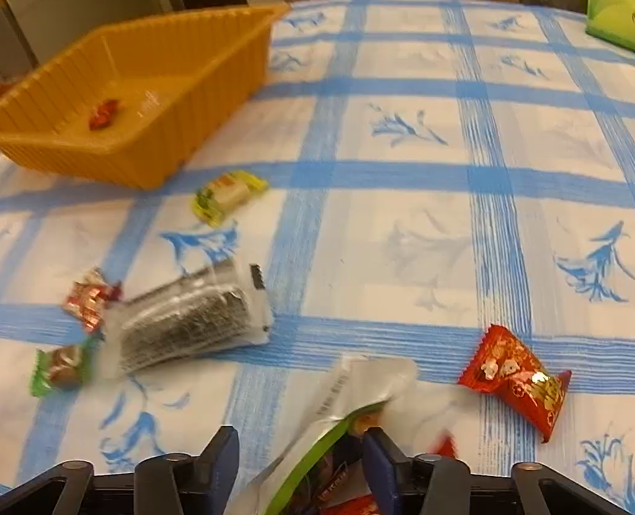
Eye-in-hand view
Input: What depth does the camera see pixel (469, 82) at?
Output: About 346 millimetres.
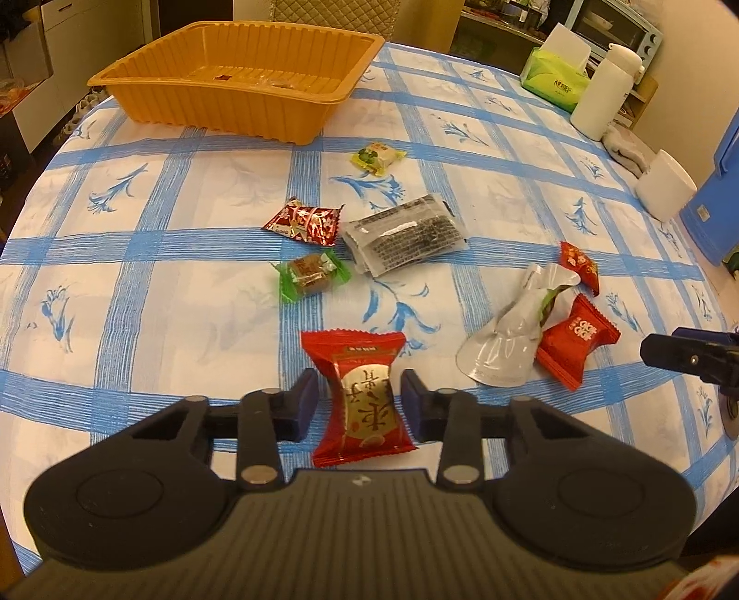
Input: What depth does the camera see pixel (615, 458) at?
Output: About 53 millimetres.
